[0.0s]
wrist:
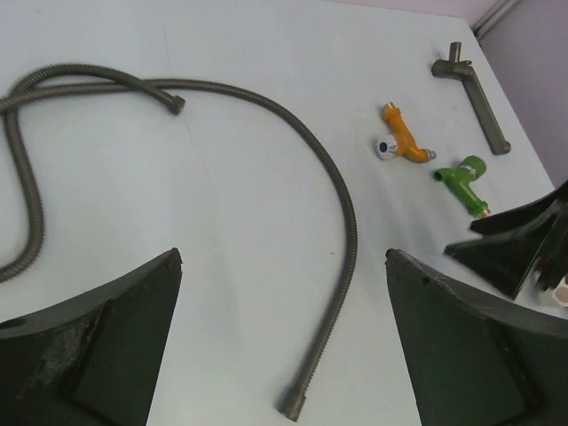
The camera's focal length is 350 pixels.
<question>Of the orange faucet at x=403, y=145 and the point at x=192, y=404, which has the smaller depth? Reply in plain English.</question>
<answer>The closer one is the point at x=192, y=404.</answer>
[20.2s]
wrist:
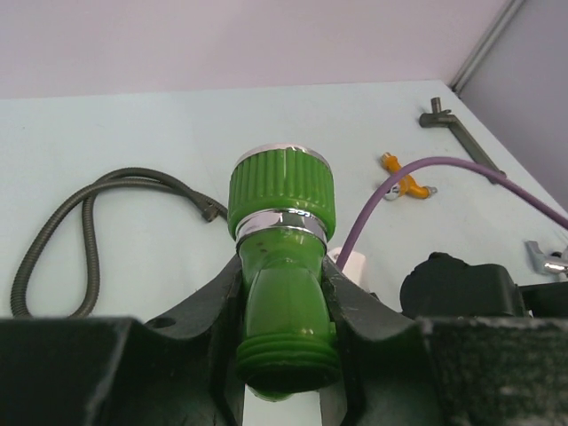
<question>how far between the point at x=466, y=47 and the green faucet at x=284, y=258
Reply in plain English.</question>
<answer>The distance is about 95.9 centimeters.</answer>
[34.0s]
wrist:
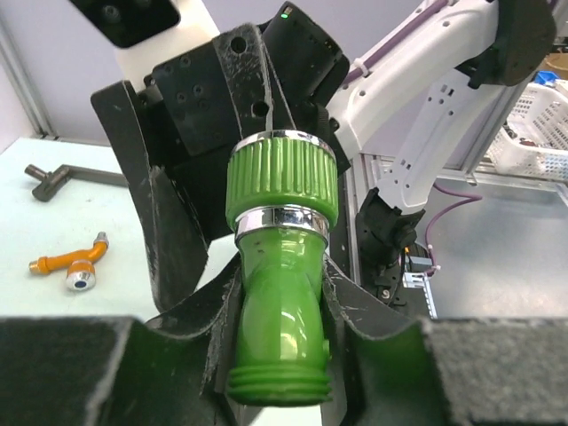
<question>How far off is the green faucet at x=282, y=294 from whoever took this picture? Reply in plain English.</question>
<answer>It's 8.8 centimeters away.</answer>
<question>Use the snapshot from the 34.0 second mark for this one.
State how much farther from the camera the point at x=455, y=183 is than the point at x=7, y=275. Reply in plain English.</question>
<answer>About 26.6 centimeters.</answer>
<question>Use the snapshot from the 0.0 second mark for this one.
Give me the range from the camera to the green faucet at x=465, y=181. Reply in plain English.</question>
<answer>54.9 centimeters.</answer>
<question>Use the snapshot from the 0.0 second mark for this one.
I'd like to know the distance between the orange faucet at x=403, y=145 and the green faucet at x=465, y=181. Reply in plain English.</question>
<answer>Approximately 12.7 centimeters.</answer>
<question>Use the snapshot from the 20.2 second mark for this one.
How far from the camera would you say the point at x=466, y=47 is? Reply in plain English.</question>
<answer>The point at x=466, y=47 sits about 83.8 centimeters away.</answer>
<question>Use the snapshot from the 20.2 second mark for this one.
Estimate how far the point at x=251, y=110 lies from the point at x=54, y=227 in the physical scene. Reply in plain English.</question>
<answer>About 38.1 centimeters apart.</answer>
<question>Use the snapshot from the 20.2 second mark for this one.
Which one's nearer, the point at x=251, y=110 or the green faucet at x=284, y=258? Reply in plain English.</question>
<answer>The green faucet at x=284, y=258 is closest.</answer>
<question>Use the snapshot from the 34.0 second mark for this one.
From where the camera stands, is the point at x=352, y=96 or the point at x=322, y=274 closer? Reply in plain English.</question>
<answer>Closer: the point at x=322, y=274</answer>
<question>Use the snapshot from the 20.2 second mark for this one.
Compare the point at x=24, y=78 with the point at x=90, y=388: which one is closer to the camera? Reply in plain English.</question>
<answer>The nearer one is the point at x=90, y=388.</answer>
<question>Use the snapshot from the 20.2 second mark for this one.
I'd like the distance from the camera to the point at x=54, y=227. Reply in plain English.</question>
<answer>It's roughly 41.9 centimeters from the lens.</answer>
